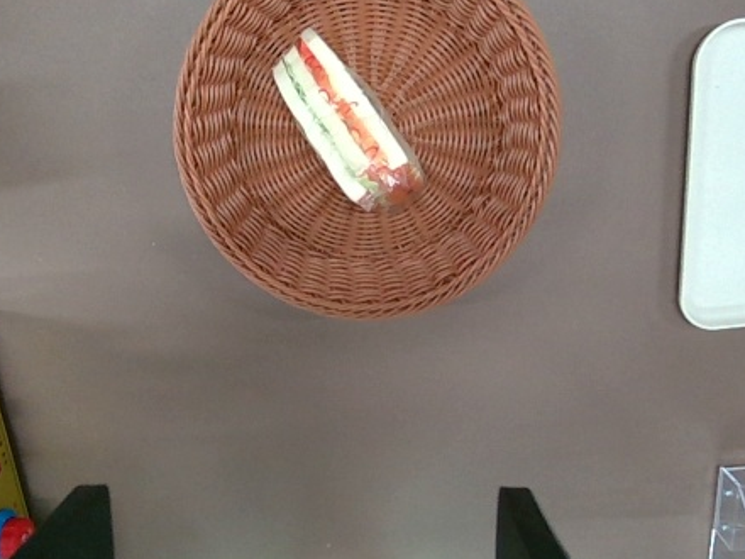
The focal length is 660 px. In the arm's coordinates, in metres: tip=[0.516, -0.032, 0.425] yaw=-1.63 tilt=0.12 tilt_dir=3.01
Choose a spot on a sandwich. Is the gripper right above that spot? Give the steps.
Sandwich: pixel (346, 117)
Spot straight below the gripper: (345, 210)
Error right in the picture ~ 0.004 m
Error up in the picture ~ 0.079 m
Picture right, in the arm's axes = (cos(yaw), sin(yaw)) = (cos(-1.63), sin(-1.63)) = (-0.059, -0.998)
Picture up, in the arm's axes = (-sin(yaw), cos(yaw)) = (0.998, -0.059)
Move = error right * picture right + error up * picture up = 0.004 * (-0.059, -0.998) + 0.079 * (0.998, -0.059) = (0.079, -0.009) m
Target = tip + move = (0.516, -0.032) + (0.079, -0.009) = (0.595, -0.041) m
Length of the move = sqrt(0.079**2 + (-0.009)**2) = 0.080 m
Lined up (within 0.02 m)? 0.080 >= 0.02, so no
